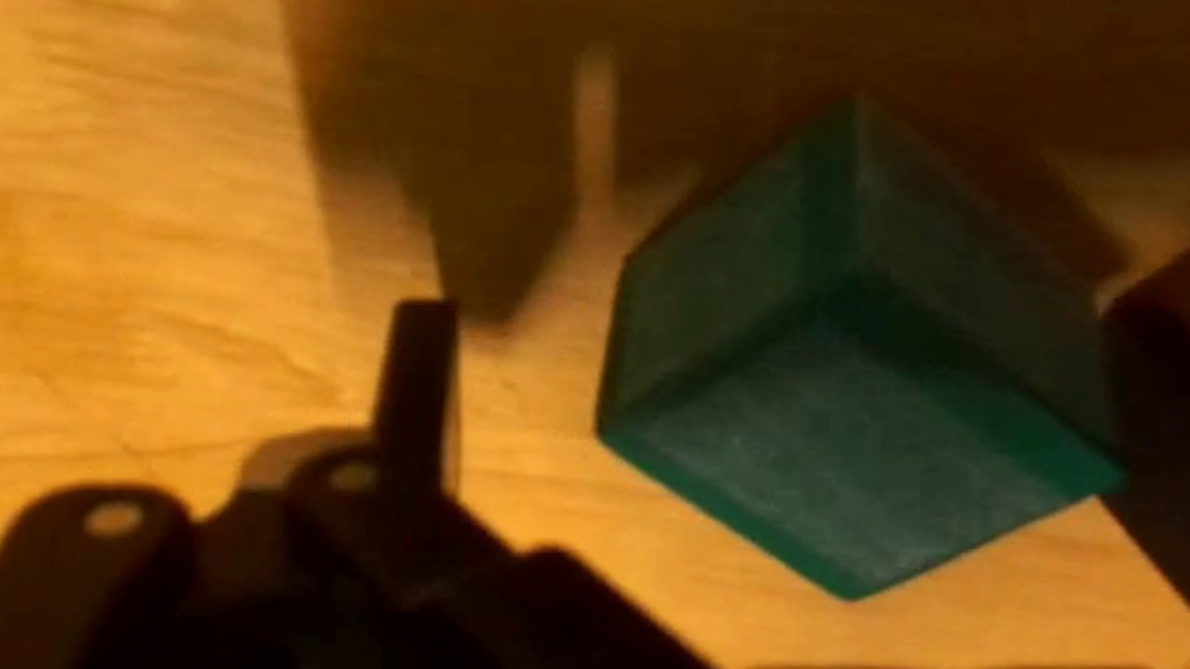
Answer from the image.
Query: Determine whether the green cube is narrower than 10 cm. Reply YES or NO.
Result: YES
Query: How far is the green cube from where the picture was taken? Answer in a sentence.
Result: It's 13.1 cm away.
